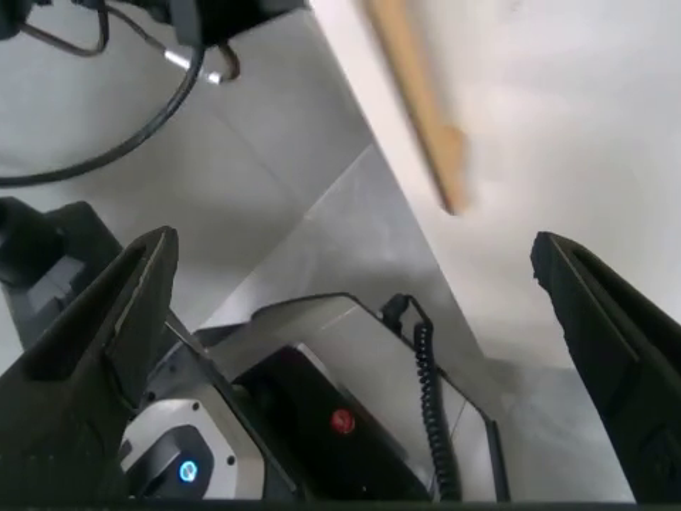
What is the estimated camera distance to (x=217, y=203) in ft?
3.016

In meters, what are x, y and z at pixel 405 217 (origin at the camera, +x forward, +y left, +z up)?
(0.914, -0.125, 0.074)

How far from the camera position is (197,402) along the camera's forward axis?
424mm

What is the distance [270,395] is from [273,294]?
1.170 feet

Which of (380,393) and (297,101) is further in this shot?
(297,101)

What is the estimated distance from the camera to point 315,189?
41.18 inches

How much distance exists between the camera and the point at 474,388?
0.749m

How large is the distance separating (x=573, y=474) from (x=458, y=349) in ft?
0.767

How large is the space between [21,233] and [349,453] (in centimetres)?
47.7

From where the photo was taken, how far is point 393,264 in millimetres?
890

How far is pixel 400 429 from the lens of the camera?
0.586 m

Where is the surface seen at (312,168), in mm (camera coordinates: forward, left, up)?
(1013, 61, 191)

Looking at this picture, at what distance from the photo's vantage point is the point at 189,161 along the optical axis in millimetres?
831

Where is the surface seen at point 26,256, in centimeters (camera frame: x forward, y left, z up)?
(52.7, 36.8, -0.1)

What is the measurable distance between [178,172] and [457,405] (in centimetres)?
60.7

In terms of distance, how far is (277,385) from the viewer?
2.258 ft

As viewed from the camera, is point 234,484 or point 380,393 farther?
point 380,393

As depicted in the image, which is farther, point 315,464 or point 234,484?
point 315,464

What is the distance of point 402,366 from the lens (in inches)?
24.36

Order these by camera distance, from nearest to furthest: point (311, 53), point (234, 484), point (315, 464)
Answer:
point (234, 484)
point (315, 464)
point (311, 53)

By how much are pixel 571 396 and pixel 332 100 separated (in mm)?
683

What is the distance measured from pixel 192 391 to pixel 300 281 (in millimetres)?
567

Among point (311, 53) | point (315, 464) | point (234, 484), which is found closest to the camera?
point (234, 484)
